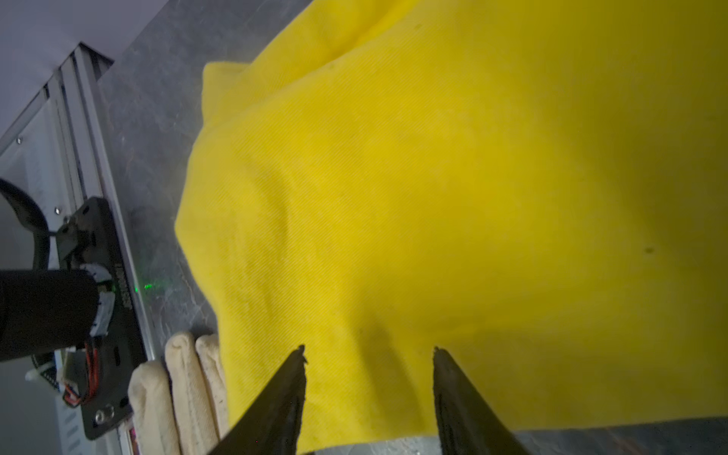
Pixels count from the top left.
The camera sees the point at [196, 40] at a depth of 25 centimeters.
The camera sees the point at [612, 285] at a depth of 10 centimeters.
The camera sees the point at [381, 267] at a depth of 12 centimeters.
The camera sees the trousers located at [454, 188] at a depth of 12 centimeters.
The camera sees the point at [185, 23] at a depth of 26 centimeters.
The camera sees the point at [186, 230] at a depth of 14 centimeters.
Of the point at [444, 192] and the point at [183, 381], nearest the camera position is the point at [444, 192].
